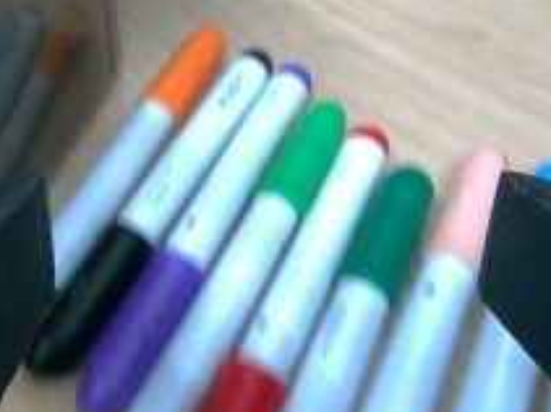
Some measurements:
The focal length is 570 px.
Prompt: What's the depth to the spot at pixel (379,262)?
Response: roughly 161 mm

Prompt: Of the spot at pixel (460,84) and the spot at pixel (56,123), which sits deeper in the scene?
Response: the spot at pixel (460,84)

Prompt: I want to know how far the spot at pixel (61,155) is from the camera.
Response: roughly 192 mm

